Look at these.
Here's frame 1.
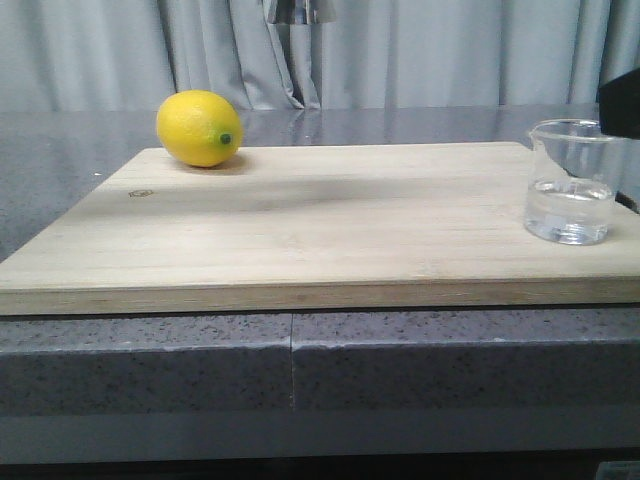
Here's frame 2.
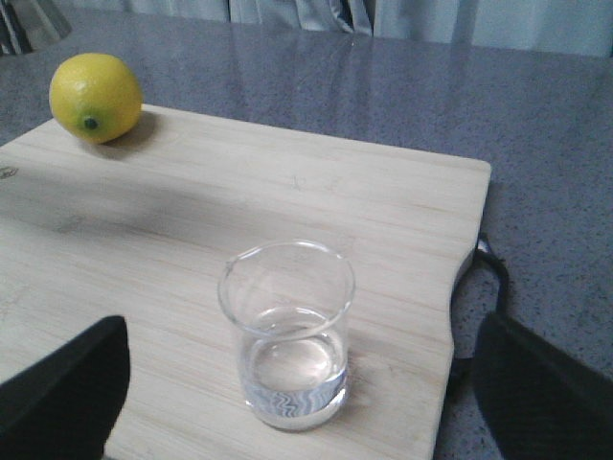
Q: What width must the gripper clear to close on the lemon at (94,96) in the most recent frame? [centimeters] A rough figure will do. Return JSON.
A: {"value_cm": 7}
